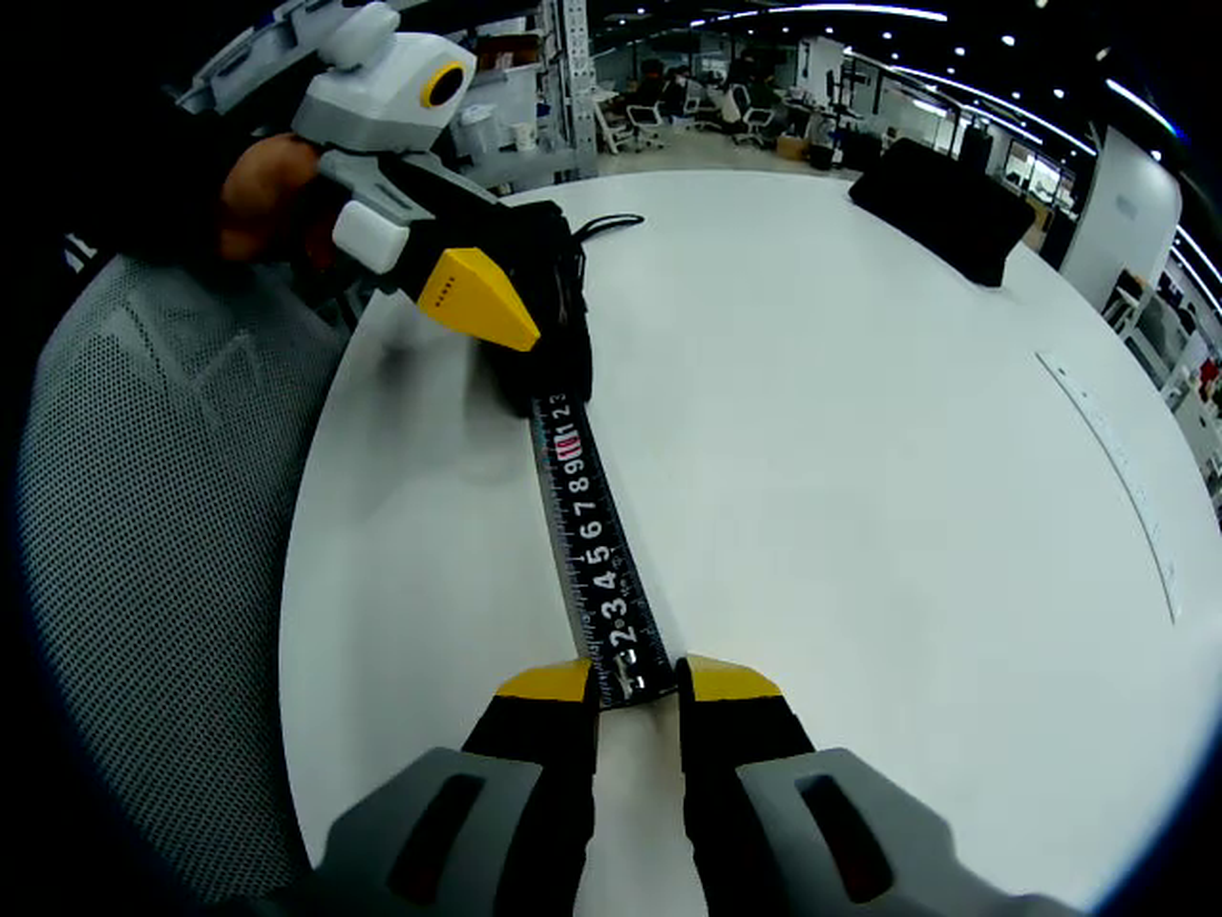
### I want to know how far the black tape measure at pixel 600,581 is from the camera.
Around 13.0 cm

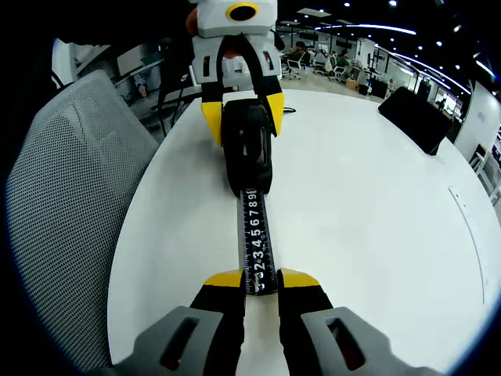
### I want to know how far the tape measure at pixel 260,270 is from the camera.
Around 11.6 cm

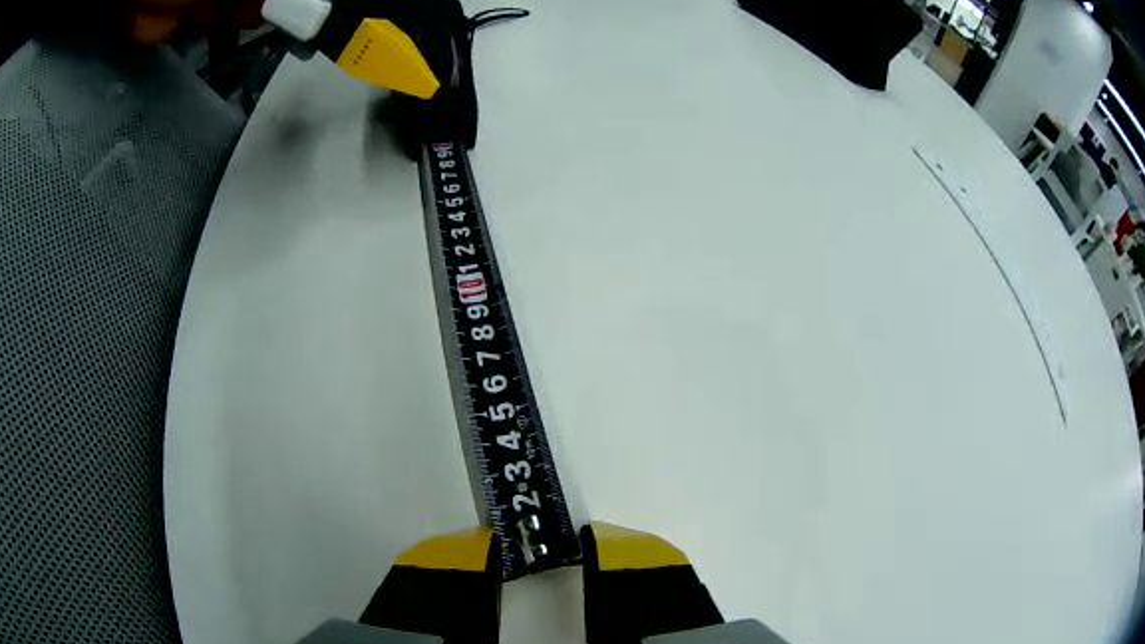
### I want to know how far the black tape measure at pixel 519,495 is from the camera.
Around 12.0 cm

